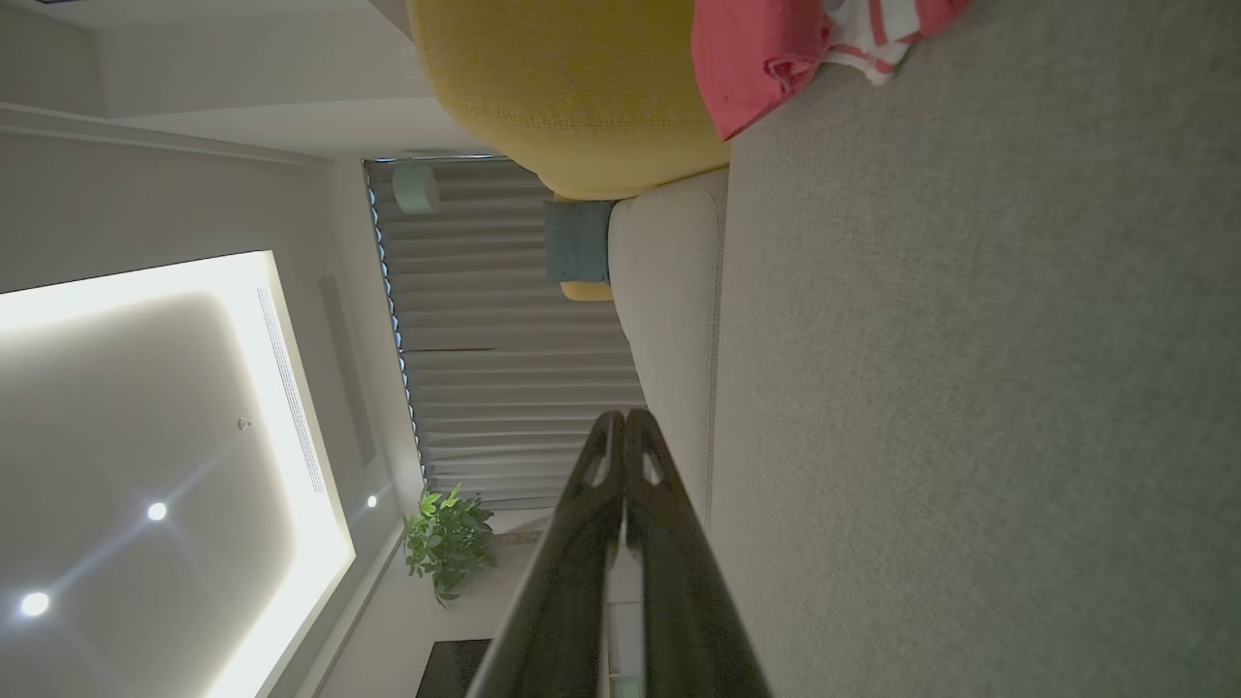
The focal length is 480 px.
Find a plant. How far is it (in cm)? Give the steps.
Location: (446, 539)
Endpoints: (409, 572), (482, 509)
Apparent span = sqrt((482 - 409)^2 + (572 - 509)^2) = 96 px
Real span: about 73.2 cm
Distance from the camera = focal length * real span / apparent span = 480 * 73.2 / 96 = 366.0 cm
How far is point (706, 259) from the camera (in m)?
0.623
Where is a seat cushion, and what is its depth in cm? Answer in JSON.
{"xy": [679, 303], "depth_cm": 71.3}
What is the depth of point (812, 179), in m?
0.224
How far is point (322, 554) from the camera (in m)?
3.399
